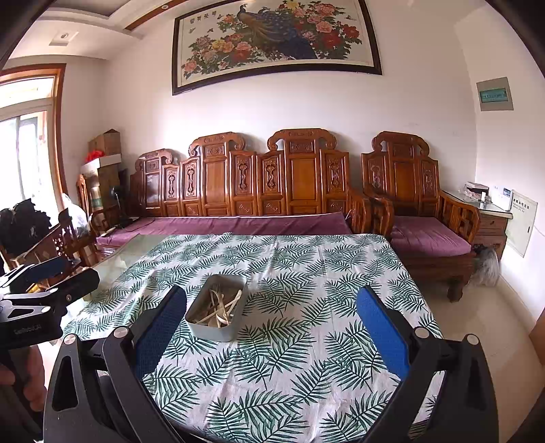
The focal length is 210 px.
- Along the viewing direction, how far away is the utensils located at <221, 308>? Answer in a sentence.
- I'd estimate 52 centimeters.
- Could you estimate how far the surface at <158, 105> is from the camera? Tell me briefly.
- Depth: 156 centimeters.
- Let me know the depth of the surface at <264, 145>. Tell me briefly.
- About 157 centimeters from the camera.
- How far away from the viewer does the surface at <396, 242> sit? Tell me briefly.
- 99 centimeters from the camera.
- If I'm looking through this camera, how far away is the surface at <146, 382>? Answer in a sentence.
- I'd say 30 centimeters.
- From where this photo was taken, how far away is the surface at <315, 178>? Tell me briefly.
- Somewhere near 151 centimeters.
- Identify whichever of the surface at <140, 211> and the surface at <307, 156> lies farther from the camera. Answer in a sentence.
- The surface at <140, 211> is farther.
- How far would I have to move to get from the utensils located at <221, 308> to the surface at <140, 211> in a straight line? Answer in a sentence.
- That's roughly 185 centimeters.
